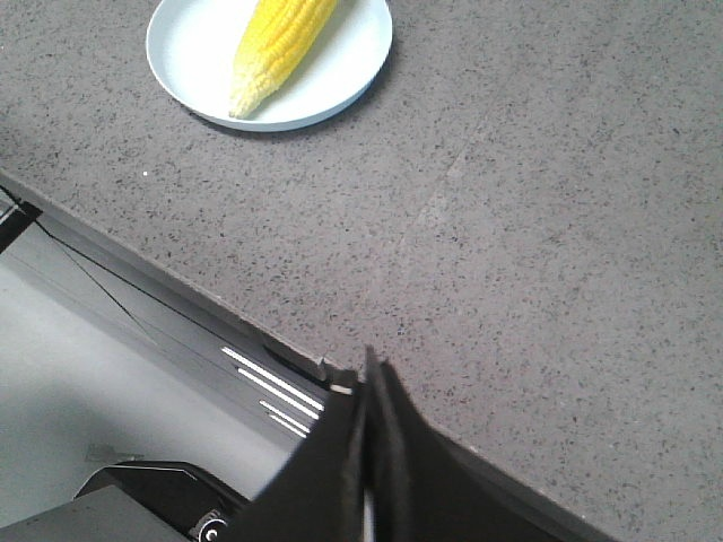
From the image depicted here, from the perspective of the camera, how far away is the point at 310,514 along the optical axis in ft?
0.22

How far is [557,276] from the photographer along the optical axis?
0.35 m

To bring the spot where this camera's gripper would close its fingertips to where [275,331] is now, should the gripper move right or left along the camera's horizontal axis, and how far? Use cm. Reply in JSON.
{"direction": "left", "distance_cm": 5.2}

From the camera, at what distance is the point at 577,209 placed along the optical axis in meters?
0.37

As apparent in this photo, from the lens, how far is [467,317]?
33.4 cm

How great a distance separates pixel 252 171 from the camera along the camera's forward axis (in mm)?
385

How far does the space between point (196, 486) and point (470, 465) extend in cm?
89.1

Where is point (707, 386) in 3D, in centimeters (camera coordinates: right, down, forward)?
(19.6, 7.2, 31.4)

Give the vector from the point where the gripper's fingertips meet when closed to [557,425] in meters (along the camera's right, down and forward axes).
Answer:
(0.106, 0.059, 0.188)

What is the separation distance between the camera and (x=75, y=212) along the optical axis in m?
0.37

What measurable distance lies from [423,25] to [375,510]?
428mm

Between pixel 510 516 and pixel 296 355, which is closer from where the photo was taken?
pixel 510 516

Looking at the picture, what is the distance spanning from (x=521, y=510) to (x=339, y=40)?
356 mm

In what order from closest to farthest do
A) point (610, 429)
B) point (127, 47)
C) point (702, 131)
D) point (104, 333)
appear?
point (610, 429) → point (702, 131) → point (127, 47) → point (104, 333)

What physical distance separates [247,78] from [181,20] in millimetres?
106

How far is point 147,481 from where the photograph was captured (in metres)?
1.07

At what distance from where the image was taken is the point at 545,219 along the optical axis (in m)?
0.37

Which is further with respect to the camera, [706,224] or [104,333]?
[104,333]

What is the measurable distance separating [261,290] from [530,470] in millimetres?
182

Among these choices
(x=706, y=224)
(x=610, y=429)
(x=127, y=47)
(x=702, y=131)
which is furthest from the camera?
(x=127, y=47)

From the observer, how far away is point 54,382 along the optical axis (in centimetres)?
116.6

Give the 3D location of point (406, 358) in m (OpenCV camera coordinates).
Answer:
(0.028, 0.058, 0.322)

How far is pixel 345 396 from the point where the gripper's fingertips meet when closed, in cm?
2.0

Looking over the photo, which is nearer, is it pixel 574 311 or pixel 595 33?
pixel 574 311

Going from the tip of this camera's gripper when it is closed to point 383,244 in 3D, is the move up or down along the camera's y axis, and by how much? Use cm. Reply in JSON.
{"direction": "up", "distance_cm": 4.1}

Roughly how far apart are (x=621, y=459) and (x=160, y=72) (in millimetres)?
388

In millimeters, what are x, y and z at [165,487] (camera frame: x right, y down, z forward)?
(-363, 433, 1059)
